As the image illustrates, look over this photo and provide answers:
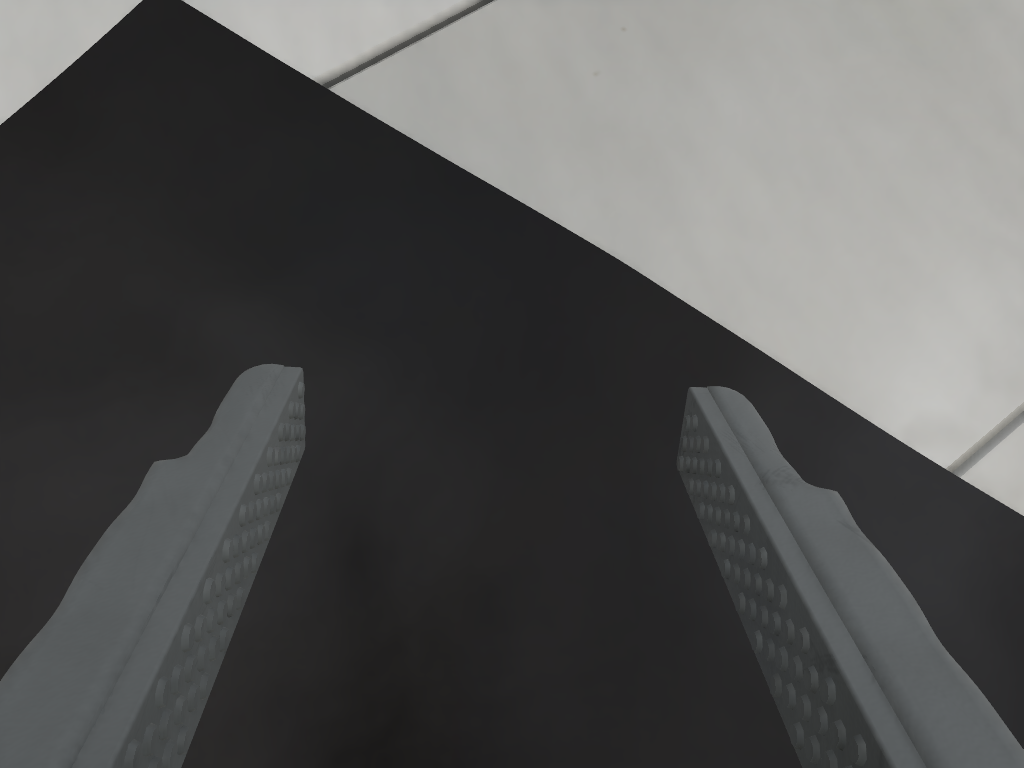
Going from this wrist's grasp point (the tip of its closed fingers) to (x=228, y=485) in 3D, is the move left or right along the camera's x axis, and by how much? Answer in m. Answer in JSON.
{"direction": "left", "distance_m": 0.035}

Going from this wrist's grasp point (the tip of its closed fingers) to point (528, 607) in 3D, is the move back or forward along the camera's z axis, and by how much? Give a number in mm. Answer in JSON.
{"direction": "forward", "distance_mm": 49}

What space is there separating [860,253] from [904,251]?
0.044 feet

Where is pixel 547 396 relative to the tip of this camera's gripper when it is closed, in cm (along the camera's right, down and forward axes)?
(1.2, -0.3, 6.9)

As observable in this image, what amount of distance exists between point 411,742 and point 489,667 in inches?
0.94

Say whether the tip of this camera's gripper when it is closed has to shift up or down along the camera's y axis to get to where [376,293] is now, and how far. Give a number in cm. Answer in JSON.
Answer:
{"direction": "up", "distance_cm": 3.1}

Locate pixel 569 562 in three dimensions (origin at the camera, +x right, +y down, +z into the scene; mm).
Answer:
(14, 44, 222)

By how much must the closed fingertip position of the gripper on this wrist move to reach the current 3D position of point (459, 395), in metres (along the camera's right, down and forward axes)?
(-0.011, -0.003, 0.066)

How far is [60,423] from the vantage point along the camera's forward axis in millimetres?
224

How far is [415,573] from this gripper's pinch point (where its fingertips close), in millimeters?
67

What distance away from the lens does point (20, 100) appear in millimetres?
257

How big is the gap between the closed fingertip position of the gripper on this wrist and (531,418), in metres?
0.066

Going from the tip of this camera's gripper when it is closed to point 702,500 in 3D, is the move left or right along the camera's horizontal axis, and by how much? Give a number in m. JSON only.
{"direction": "right", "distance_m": 0.036}

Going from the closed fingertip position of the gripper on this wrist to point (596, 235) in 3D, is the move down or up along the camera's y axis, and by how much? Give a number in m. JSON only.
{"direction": "up", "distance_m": 0.048}

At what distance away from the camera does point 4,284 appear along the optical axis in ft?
0.773

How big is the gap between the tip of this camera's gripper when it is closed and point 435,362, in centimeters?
7.2

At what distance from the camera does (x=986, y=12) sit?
0.979ft

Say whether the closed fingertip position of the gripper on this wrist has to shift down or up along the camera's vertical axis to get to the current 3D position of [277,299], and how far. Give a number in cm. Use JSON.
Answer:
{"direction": "up", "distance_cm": 2.9}

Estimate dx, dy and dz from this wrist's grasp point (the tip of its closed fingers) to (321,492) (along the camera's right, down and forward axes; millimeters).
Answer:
(-44, 21, 55)

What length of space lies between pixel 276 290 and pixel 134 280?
1.47 inches
